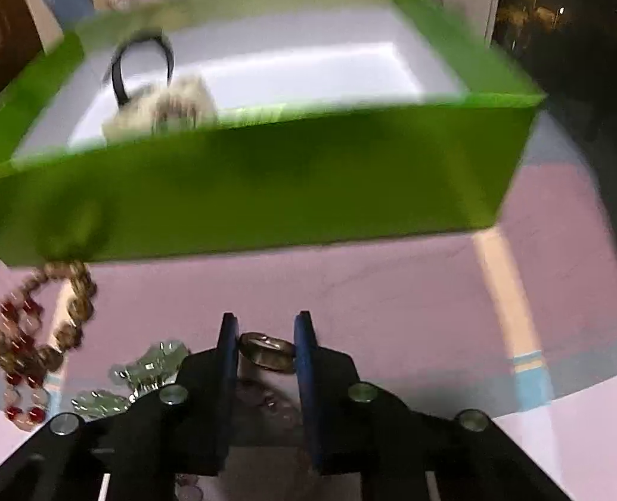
The camera is separated from the spot at (341, 56) by 26.4 centimeters.
The camera sees the spot at (190, 464) at a depth of 6.3 centimeters.
The depth of the spot at (457, 297) is 14.8 centimeters.
The vector from the spot at (462, 264) to the spot at (59, 274) has a length of 19.8 centimeters.
From the camera's viewpoint, the closer of the spot at (462, 264) and the spot at (344, 121) is the spot at (344, 121).
